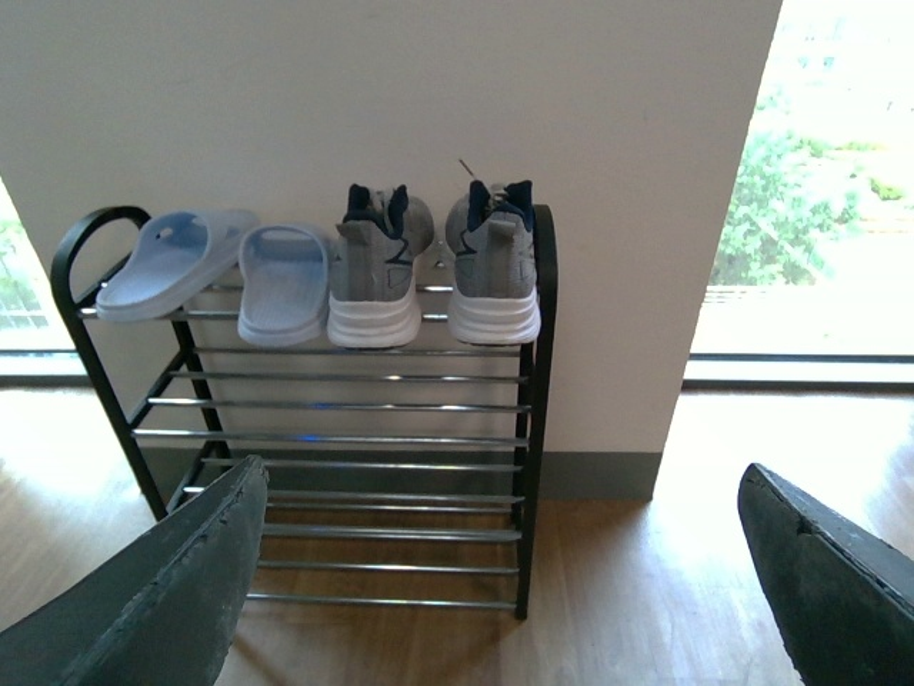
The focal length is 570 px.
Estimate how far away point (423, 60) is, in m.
0.520
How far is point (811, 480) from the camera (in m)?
1.071
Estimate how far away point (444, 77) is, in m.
0.527
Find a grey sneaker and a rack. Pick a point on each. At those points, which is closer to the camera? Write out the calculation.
Grey sneaker: pixel (386, 229), depth ≈ 48.5 cm
Rack: pixel (430, 535), depth ≈ 90.9 cm
Depths: 48.5 < 90.9
Closer: grey sneaker
